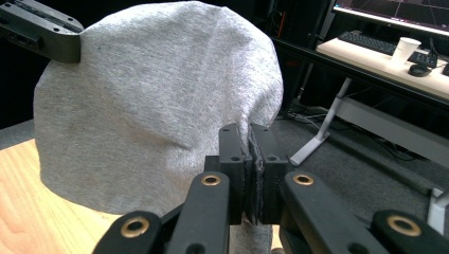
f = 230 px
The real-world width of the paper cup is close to 6.8 cm.
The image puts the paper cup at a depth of 94.2 cm.
